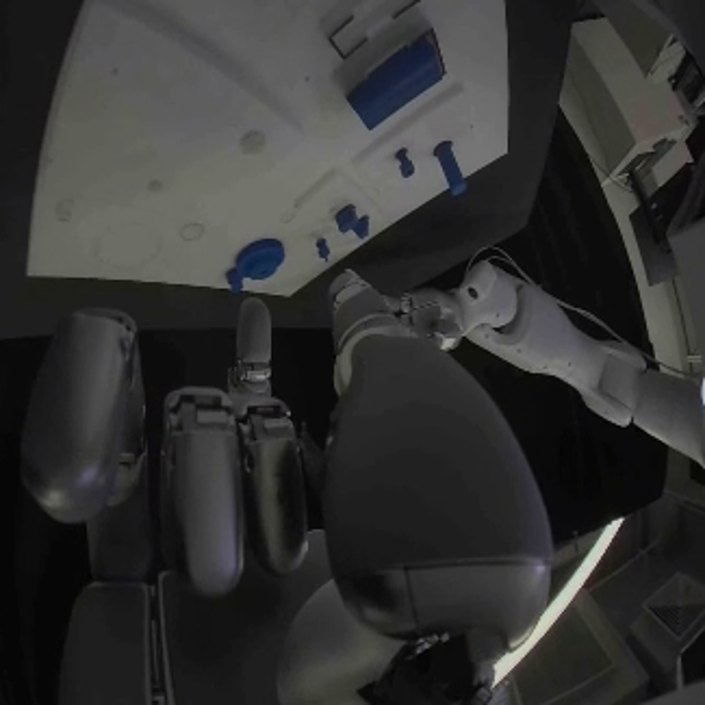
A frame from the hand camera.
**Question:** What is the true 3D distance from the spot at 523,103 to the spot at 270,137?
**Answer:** 26.8 cm

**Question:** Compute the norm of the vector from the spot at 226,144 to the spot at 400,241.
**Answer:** 35.7 cm

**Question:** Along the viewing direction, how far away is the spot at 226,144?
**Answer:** 16.3 cm

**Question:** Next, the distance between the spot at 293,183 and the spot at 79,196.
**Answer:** 17.6 cm

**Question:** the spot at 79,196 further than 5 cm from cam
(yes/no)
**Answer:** Yes

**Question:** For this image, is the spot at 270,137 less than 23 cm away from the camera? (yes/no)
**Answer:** Yes

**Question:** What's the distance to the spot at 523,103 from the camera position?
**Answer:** 24.5 cm

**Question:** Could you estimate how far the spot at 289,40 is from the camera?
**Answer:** 13.0 cm

